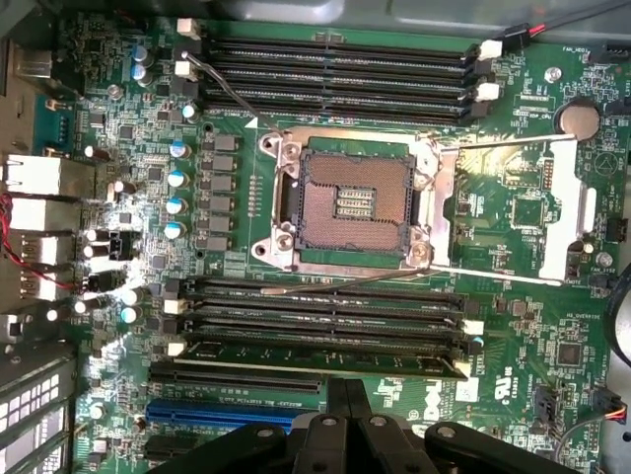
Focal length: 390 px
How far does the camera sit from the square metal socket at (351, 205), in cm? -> Approximately 20.4cm
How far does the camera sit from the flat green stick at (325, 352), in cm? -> Approximately 20.0cm
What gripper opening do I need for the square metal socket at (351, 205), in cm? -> Approximately 5.8cm
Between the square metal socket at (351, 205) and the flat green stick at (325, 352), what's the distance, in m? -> Approximately 0.077m
